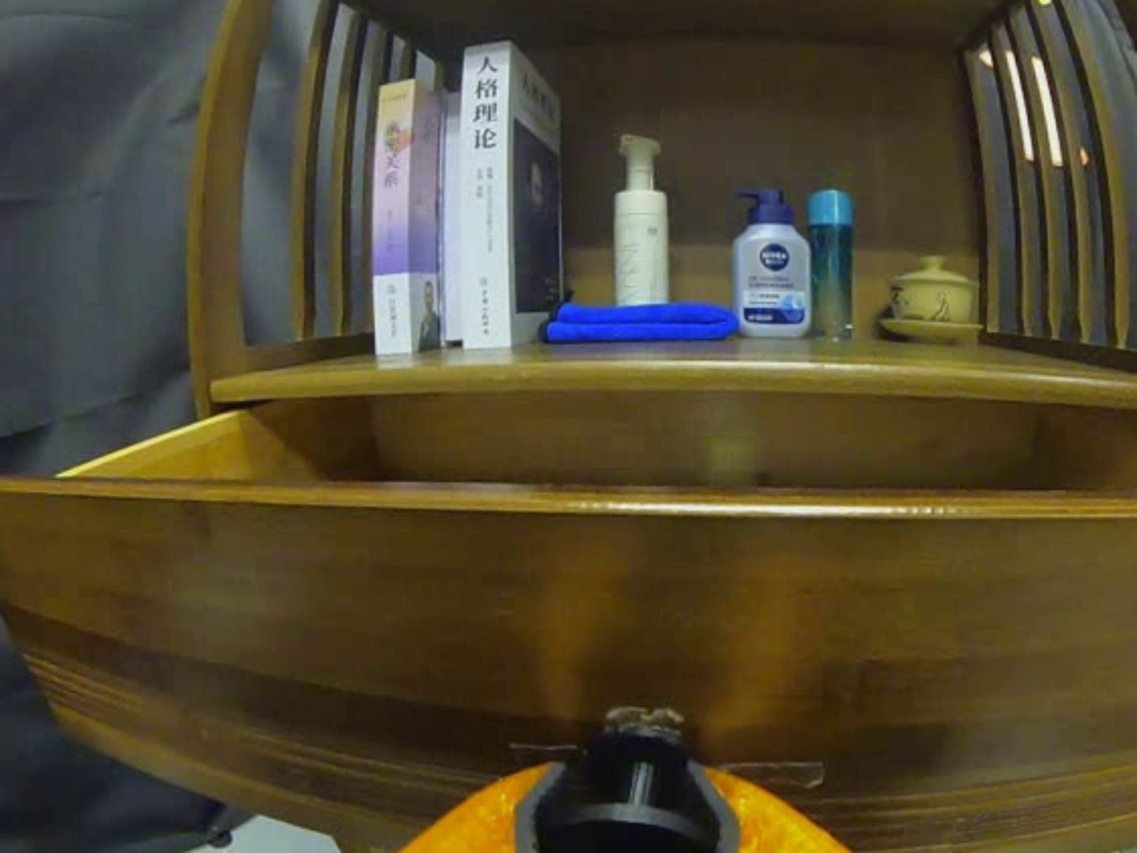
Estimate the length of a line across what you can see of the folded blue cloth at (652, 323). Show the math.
Physical size ≈ 13.8 cm
Opposite edges: (546, 323), (738, 323)
Apparent size = 738 − 546 = 192 px
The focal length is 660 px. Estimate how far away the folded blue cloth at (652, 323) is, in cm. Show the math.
Distance from the camera = focal length × physical size / apparent size = 660 × 13.8 / 192 = 47.4 cm
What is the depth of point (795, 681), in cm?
13.9
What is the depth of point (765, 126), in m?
0.532
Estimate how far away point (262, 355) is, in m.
0.361
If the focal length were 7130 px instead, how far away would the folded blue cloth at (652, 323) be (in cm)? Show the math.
Distance from the camera = focal length × physical size / apparent size = 7130 × 13.8 / 192 = 512.5 cm
